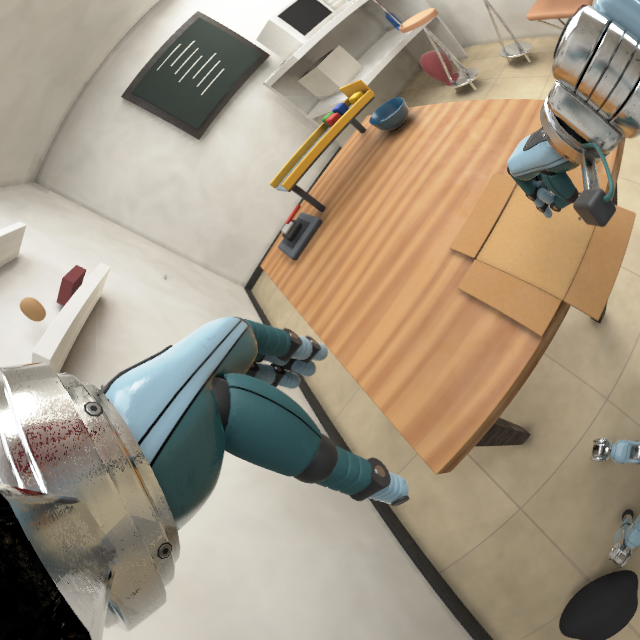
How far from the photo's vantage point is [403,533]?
94.2 cm

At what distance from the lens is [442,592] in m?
0.664

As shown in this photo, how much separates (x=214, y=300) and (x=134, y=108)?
2071mm

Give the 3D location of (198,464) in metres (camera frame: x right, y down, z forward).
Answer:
(-0.029, 0.034, 0.057)

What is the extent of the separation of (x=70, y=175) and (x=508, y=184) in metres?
3.243

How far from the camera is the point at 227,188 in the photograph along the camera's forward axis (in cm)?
255.3

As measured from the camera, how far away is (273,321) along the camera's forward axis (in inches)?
98.10

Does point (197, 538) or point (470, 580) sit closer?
point (197, 538)

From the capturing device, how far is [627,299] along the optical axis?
629 mm

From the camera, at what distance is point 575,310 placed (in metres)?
0.806

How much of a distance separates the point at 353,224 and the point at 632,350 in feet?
3.588

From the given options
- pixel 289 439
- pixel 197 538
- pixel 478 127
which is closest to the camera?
pixel 289 439

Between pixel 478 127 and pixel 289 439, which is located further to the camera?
pixel 478 127

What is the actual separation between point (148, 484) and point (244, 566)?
0.799 metres

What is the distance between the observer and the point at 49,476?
0.075 ft

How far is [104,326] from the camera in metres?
1.008

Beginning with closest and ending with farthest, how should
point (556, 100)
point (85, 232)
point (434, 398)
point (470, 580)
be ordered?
point (556, 100) → point (434, 398) → point (470, 580) → point (85, 232)

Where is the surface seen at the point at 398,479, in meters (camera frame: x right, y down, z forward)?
(0.033, 0.068, 0.105)

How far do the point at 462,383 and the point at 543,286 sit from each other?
0.507 ft

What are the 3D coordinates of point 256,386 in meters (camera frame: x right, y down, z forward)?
(-0.019, 0.019, 0.081)

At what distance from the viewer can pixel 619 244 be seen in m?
0.190

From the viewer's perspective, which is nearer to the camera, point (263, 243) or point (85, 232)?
point (85, 232)

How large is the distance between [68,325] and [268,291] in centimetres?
219.8
